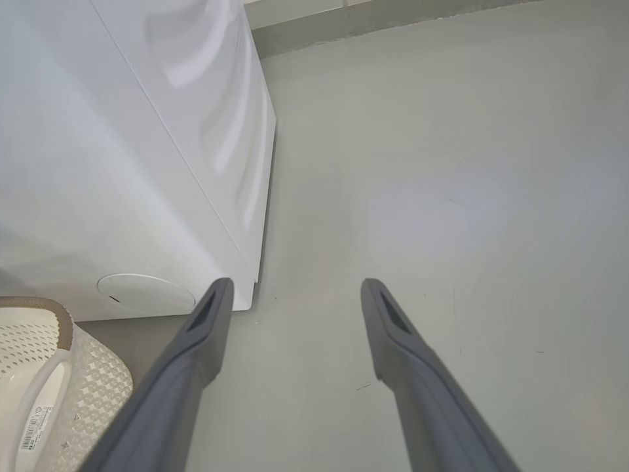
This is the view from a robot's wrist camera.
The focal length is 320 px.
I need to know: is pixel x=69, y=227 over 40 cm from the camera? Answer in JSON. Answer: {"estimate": false}
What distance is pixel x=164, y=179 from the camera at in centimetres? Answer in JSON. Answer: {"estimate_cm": 23.5}
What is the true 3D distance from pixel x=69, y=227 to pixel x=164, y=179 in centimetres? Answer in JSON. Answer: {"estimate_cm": 10.5}
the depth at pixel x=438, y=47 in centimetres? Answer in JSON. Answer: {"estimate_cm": 68.4}
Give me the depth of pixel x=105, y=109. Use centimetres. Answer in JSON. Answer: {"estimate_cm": 18.1}
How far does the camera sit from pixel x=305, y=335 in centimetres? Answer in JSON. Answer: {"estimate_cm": 38.0}
